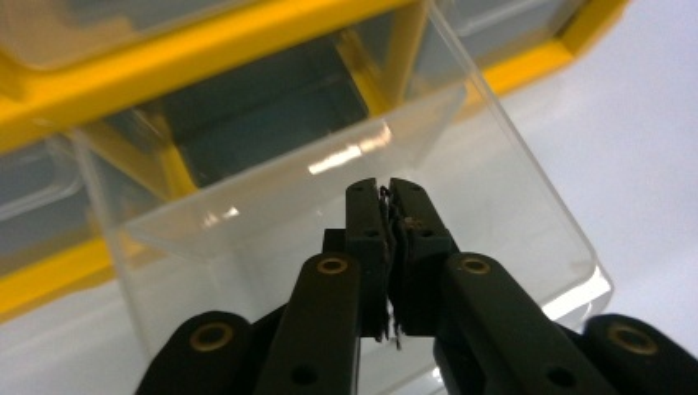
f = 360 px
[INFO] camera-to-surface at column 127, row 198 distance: 113 mm
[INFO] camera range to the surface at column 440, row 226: 84 mm
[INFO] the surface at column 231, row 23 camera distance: 96 mm
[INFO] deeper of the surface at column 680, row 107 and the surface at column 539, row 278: The surface at column 680, row 107
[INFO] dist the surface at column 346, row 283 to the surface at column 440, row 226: 29 mm
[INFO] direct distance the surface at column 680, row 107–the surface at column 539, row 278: 161 mm
